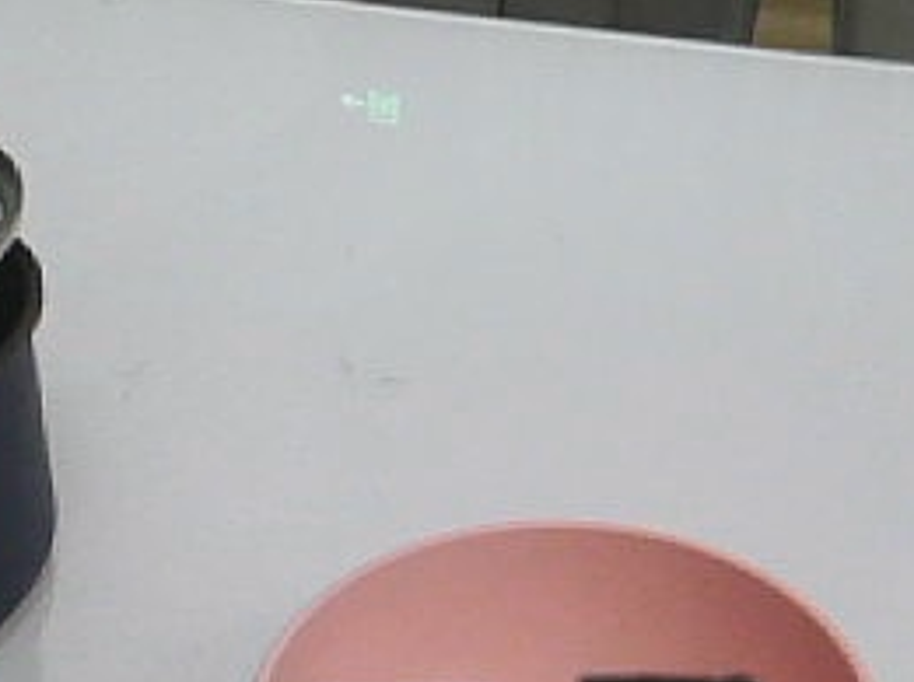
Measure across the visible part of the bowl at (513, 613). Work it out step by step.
Real span ≈ 13.5 cm
Edges: (264, 668), (859, 668)
Apparent span = 859 - 264 = 595 px
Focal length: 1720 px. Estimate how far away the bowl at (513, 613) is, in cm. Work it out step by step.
Distance = focal length · real span / apparent span = 1720 · 13.5 / 595 = 39.0 cm
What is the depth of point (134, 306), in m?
0.658
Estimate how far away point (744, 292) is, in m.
0.670
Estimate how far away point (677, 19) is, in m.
1.314
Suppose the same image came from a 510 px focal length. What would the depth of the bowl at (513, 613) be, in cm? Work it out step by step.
Distance = focal length · real span / apparent span = 510 · 13.5 / 595 = 11.6 cm
